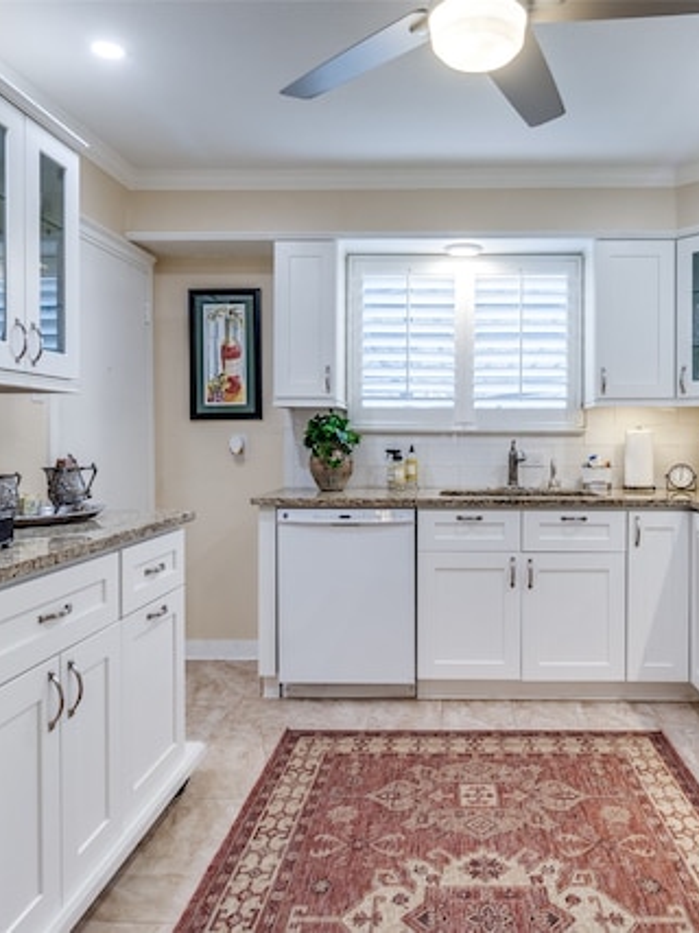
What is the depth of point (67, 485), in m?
2.186
